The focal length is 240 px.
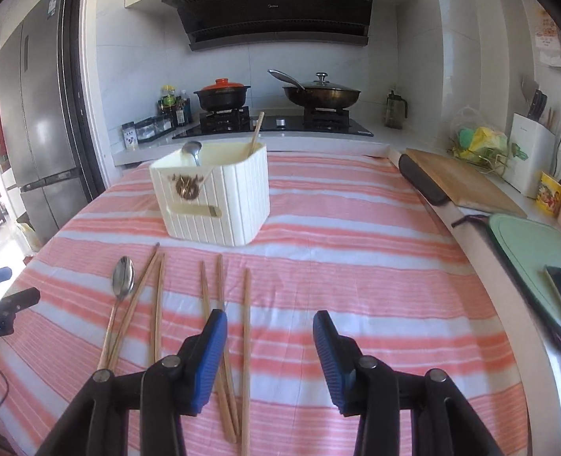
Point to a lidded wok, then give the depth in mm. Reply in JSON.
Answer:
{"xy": [320, 92], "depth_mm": 793}

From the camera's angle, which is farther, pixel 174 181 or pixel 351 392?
pixel 174 181

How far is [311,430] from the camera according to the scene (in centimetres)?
14.5

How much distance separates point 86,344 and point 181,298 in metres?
0.143

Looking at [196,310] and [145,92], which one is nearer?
[196,310]

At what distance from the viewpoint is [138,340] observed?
21.2 cm

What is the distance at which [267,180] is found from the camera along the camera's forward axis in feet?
1.293

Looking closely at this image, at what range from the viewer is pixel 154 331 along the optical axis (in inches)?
8.84

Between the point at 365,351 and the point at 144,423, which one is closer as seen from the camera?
the point at 144,423

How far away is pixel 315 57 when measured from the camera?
102.4cm

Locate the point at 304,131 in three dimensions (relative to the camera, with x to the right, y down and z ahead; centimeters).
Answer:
(8.6, -33.5, 79.6)

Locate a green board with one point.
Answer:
[537, 254]

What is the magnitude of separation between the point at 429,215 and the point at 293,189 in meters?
0.292

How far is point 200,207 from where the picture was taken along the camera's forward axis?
0.329 meters

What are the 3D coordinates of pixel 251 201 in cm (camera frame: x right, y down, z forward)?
(-4.1, -3.7, 33.6)

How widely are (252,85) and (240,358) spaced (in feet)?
4.249

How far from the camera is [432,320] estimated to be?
0.749 feet

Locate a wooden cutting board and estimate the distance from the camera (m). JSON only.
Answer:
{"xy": [462, 183], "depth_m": 0.397}

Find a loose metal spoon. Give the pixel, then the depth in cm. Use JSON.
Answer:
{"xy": [123, 276], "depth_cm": 27.8}

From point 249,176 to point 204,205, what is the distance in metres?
0.075

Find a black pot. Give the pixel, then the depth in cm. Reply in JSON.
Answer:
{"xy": [222, 94], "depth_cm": 87.4}

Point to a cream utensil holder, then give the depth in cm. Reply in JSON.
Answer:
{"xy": [225, 199], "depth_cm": 31.0}

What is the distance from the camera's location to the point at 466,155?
0.608m
